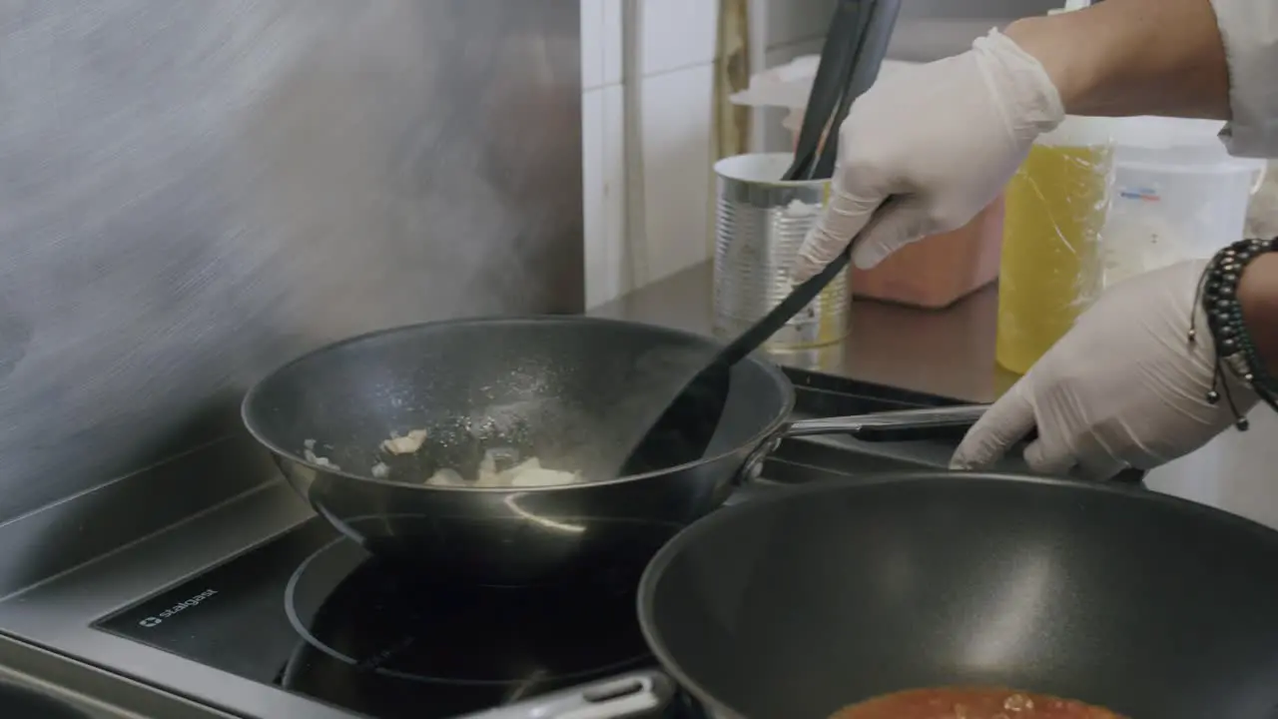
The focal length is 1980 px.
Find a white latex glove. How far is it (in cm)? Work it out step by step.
Location: (1114, 387)
Edge pixels: (954, 467), (1209, 332)
Size in pixels = √((1209 − 954)² + (467 − 332)²) = 289 px
Actual size ≈ 16.4 cm
Depth = focal length × actual size ÷ size in pixels = 1980 × 16.4 ÷ 289 = 112.4 cm
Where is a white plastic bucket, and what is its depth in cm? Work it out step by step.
Location: (1173, 196)
Edge pixels: (1103, 283), (1221, 123)
Size in pixels = √((1221 − 1103)² + (283 − 123)²) = 199 px
Actual size ≈ 13.6 cm
Depth = focal length × actual size ÷ size in pixels = 1980 × 13.6 ÷ 199 = 135.3 cm
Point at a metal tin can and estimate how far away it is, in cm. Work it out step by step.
Location: (770, 253)
Edge pixels: (744, 155), (793, 347)
Size in pixels = √((793 − 744)² + (347 − 155)²) = 198 px
Actual size ≈ 13.9 cm
Depth = focal length × actual size ÷ size in pixels = 1980 × 13.9 ÷ 198 = 139.0 cm
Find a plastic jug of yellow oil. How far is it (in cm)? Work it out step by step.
Location: (1053, 240)
Edge pixels: (1017, 372), (1084, 119)
Size in pixels = √((1084 − 1017)² + (372 − 119)²) = 262 px
Actual size ≈ 17.6 cm
Depth = focal length × actual size ÷ size in pixels = 1980 × 17.6 ÷ 262 = 133.0 cm
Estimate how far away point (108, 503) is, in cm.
110.7
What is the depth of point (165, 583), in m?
1.09
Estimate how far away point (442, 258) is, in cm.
130.2
